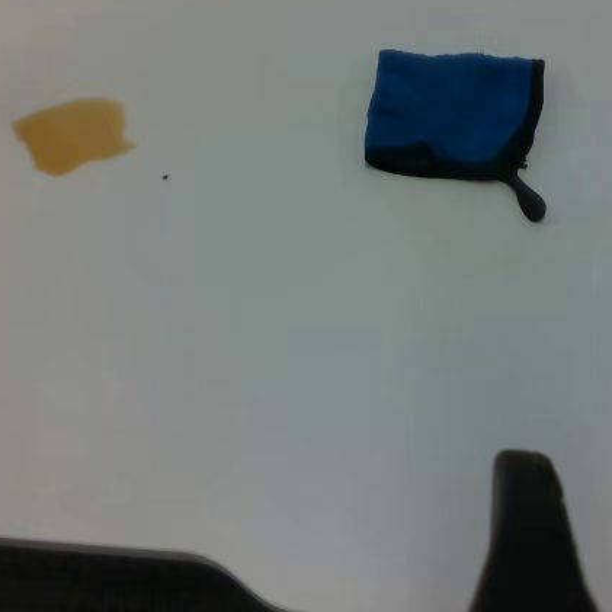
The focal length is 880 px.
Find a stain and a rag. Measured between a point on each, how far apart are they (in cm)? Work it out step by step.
Stain: at (69, 134), depth ≈ 61.5 cm
Rag: at (455, 117), depth ≈ 60.8 cm
Offset in the image plane ≈ 26.7 cm
Depth offset = 61.5 − 60.8 = 0.7 cm
Distance = √(offset in the image plane² + depth offset²) = √(26.7² + 0.7²) = 26.7 cm
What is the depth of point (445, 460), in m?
0.490
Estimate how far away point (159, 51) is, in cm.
65.6
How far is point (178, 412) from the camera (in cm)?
50.6
